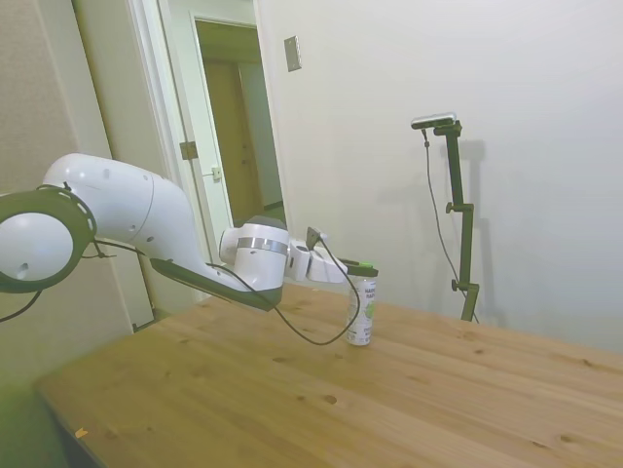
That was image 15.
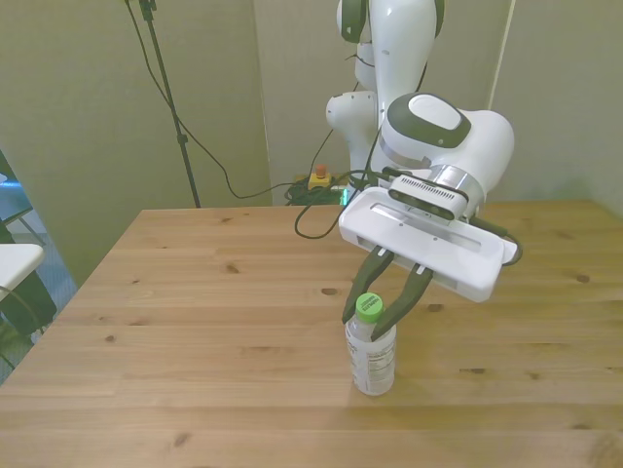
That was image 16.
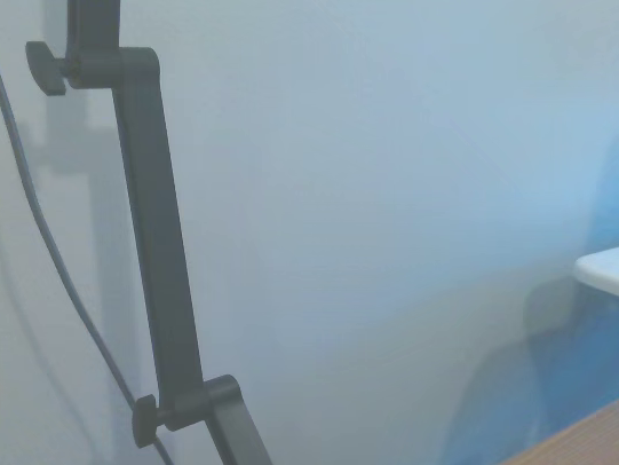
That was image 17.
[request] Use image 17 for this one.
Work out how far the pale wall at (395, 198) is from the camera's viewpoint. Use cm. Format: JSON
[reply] {"answer_cm": 76.2}
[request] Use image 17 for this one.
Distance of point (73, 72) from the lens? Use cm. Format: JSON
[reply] {"answer_cm": 42.1}
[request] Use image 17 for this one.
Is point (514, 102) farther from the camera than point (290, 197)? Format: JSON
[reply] {"answer": true}
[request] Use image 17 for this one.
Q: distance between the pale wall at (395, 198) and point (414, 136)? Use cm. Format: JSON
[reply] {"answer_cm": 6.9}
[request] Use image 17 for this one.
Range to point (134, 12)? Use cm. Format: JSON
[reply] {"answer_cm": 53.3}
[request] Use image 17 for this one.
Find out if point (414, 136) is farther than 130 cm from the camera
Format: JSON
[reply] {"answer": false}
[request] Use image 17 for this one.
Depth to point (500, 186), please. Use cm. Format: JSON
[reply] {"answer_cm": 87.5}
